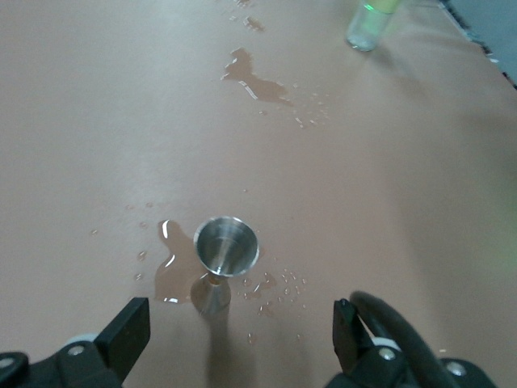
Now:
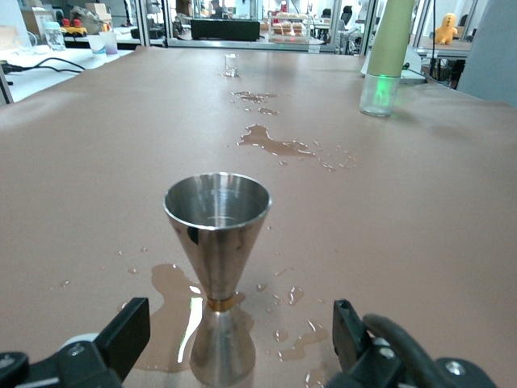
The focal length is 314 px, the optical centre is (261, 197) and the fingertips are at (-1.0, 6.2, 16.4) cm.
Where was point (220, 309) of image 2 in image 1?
[215, 283]
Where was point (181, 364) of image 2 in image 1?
[184, 297]
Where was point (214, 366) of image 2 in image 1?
[207, 301]
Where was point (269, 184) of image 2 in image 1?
[248, 139]
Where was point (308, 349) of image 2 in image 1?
[263, 292]
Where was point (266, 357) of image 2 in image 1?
[237, 297]
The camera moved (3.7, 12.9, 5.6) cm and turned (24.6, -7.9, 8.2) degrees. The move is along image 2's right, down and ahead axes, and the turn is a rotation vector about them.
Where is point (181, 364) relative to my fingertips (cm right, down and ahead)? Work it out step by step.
Match in image 1: (184, 297)
Lens distortion: small
With the camera's turn undone = (184, 297) rotated by (-24.6, 7.9, -8.2) degrees = (244, 487)
Shift in y = 487 − 364 = 123 px
Pixels from centre = 487 − 197 = 290 px
Depth = (focal length × move down − pixels from centre × move ahead) ÷ shift = (314 × 12.9 − 290 × 5.6) ÷ 123 = (4050.6 − 1624) ÷ 123 = 2426.6 ÷ 123 = 19.7 cm
Right of the camera ≈ -5.1 cm
Down from the camera ≈ 10.6 cm
From the fingertips = (right, down, depth) − fingertips = (-5.1, 10.6, 19.7) − (-1.0, 6.2, 16.4) = (-4.1, 4.4, 3.3) cm
Between the fingers? no
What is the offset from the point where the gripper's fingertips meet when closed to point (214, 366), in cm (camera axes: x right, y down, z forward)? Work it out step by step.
Match in image 1: (207, 301)
Lens distortion: small
With the camera's turn undone = (207, 301) rotated by (-24.6, 7.9, -8.2) degrees = (273, 492)
Shift in y = 492 − 366 = 126 px
Pixels from centre = 492 − 197 = 295 px
Depth = (focal length × move down − pixels from centre × move ahead) ÷ shift = (314 × 12.9 − 295 × 5.6) ÷ 126 = (4050.6 − 1652) ÷ 126 = 2398.6 ÷ 126 = 19.0 cm
Right of the camera = (x − centre x) × depth ÷ focal length = (214 − 261) × 19.0 ÷ 314 = -2.8 cm
Down from the camera = (y − centre y) × depth ÷ focal length = (366 − 197) × 19.0 ÷ 314 = 10.2 cm
From the fingertips = (right, down, depth) − fingertips = (-2.8, 10.2, 19.0) − (-1.0, 6.2, 16.4) = (-1.8, 4.0, 2.6) cm
Between the fingers? no
